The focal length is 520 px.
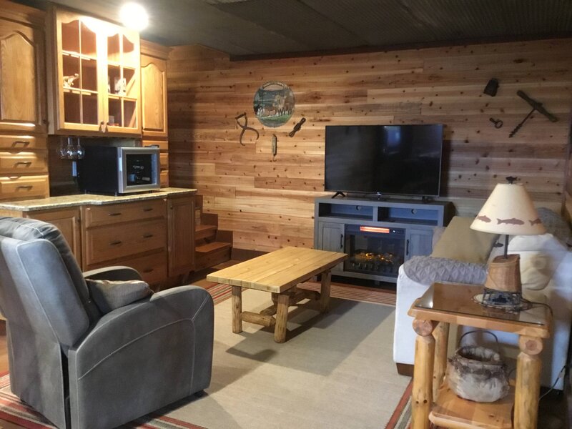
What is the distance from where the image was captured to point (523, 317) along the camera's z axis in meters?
2.13

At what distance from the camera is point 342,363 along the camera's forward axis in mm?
3250

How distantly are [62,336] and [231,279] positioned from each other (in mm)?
1364

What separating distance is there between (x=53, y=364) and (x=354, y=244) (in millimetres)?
3417

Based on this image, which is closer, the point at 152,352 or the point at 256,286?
the point at 152,352

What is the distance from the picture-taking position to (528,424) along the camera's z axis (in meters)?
2.10

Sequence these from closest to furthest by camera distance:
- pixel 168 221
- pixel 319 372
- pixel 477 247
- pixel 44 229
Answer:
pixel 44 229
pixel 319 372
pixel 477 247
pixel 168 221

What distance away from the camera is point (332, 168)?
530 centimetres

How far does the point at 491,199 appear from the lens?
7.75 ft

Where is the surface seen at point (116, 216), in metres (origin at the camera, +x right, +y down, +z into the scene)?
(-1.38, 0.01, 4.23)

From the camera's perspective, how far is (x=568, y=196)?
4.25 metres

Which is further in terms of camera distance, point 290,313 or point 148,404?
point 290,313

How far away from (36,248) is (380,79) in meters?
3.99

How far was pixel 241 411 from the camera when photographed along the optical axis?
263 cm

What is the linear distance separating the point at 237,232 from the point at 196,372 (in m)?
3.49

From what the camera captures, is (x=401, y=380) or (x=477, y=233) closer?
(x=401, y=380)

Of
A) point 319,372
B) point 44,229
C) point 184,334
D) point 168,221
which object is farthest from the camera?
point 168,221

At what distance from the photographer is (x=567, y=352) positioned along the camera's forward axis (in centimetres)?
272

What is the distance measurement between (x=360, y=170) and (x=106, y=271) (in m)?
2.93

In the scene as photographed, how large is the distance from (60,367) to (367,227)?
3.31m

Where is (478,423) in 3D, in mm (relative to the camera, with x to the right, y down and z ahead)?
(795, 863, 2143)

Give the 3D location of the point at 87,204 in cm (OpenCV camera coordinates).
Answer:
(-152, -8, 399)

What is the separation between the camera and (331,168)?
5301 millimetres
